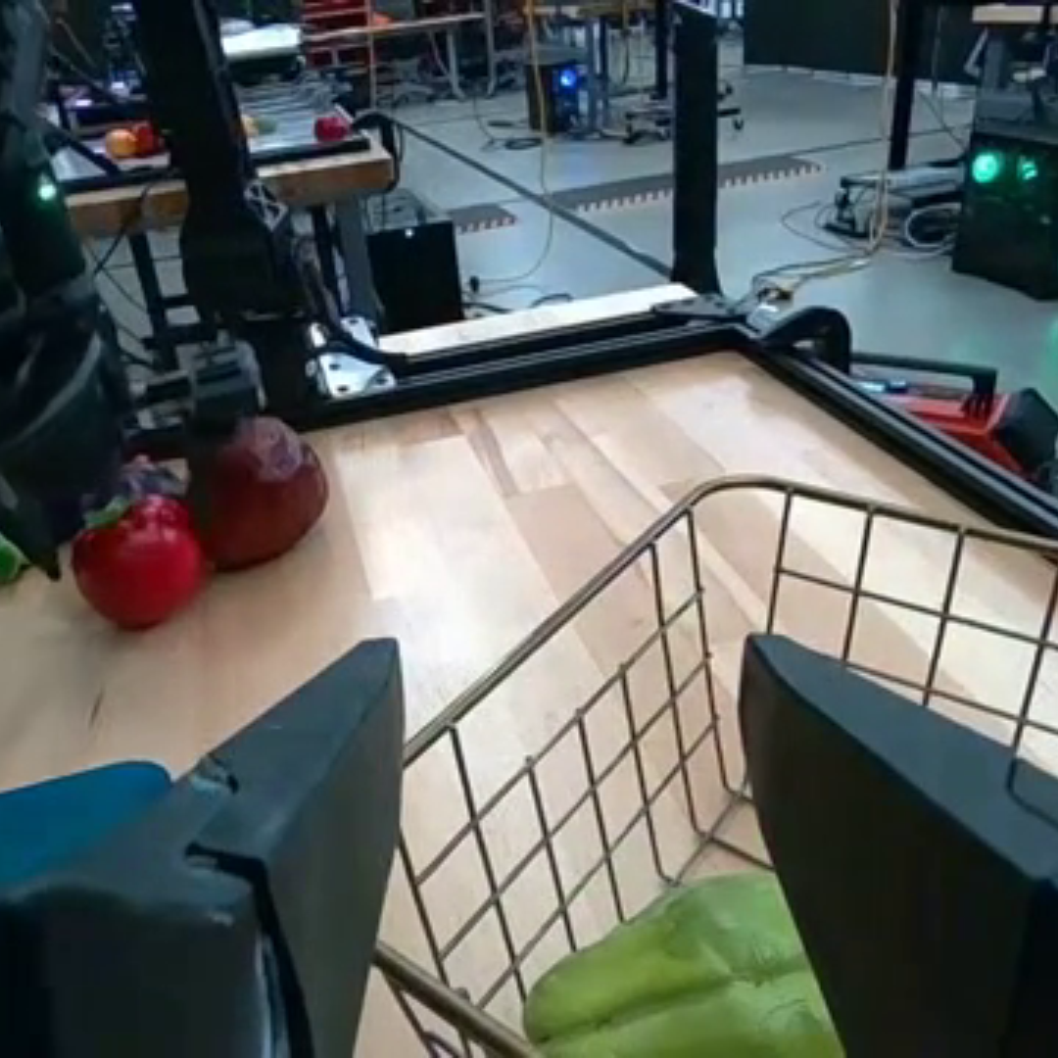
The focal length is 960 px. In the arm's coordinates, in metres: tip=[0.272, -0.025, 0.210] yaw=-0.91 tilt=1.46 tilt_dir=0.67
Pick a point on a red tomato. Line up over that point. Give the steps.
Red tomato: pixel (139, 568)
Where the gripper would land: below the image
Gap right in the image ≈ -0.203 m
Gap up in the image ≈ 0.344 m
Image right, in the arm's axes = (cos(yaw), sin(yaw)) = (cos(-0.91), sin(-0.91)) = (0.614, -0.790)
Image up, in the arm's axes = (-sin(yaw), cos(yaw)) = (0.790, 0.614)
Move = gap right * image right + gap up * image up = -0.203 * (0.614, -0.790) + 0.344 * (0.790, 0.614) = (0.147, 0.372) m
New position = tip + move = (0.272, -0.025) + (0.147, 0.372) = (0.419, 0.347) m
Length of the move = sqrt(0.147^2 + 0.372^2) = 0.400 m
Lined up to begin with (within 0.02 m)? 0.400 >= 0.02, so no
